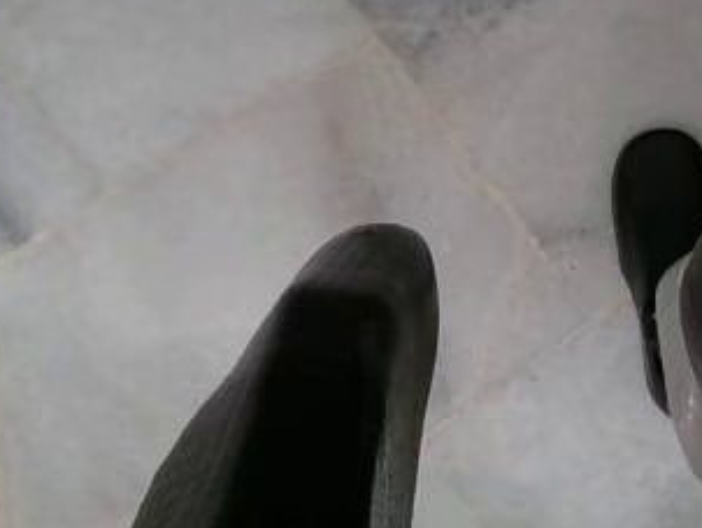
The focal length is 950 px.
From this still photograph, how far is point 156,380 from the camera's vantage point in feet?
2.473

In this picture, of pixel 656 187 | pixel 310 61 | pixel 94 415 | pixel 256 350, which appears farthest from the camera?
pixel 94 415

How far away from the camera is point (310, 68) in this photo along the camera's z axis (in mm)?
680

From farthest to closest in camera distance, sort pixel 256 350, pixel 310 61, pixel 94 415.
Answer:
pixel 94 415 > pixel 310 61 > pixel 256 350

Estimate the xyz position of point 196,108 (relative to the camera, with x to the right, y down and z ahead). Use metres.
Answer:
(-0.111, -0.114, 0.708)

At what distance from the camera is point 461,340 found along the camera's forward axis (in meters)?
0.685

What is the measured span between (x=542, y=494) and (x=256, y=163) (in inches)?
12.49

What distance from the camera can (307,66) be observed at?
680mm

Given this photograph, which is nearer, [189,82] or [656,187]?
[656,187]

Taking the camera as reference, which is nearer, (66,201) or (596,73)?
(596,73)

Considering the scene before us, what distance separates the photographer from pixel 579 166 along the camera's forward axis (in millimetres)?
641

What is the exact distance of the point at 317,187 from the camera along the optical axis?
69.4cm

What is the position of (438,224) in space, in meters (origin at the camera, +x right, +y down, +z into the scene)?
(0.062, -0.028, 0.675)

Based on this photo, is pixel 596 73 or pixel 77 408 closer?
pixel 596 73

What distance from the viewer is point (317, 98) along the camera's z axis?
683mm

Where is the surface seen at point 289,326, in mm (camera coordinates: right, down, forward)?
(-5, 5, 74)

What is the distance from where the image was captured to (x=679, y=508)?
2.174ft

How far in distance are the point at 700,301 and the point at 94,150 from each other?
686 millimetres

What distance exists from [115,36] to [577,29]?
337mm

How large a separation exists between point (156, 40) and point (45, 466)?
34.4 cm

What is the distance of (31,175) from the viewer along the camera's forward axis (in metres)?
0.752

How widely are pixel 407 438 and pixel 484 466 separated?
2.104ft

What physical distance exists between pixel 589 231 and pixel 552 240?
0.088ft
